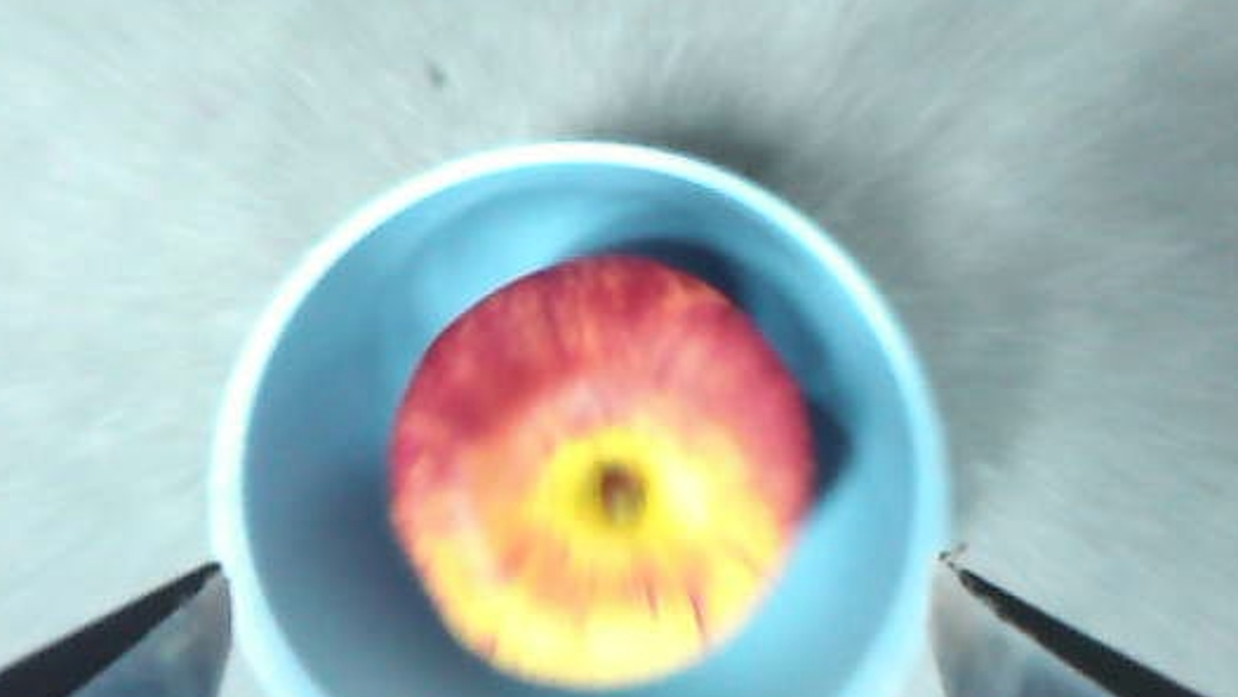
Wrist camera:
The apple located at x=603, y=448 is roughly 68 millimetres across.
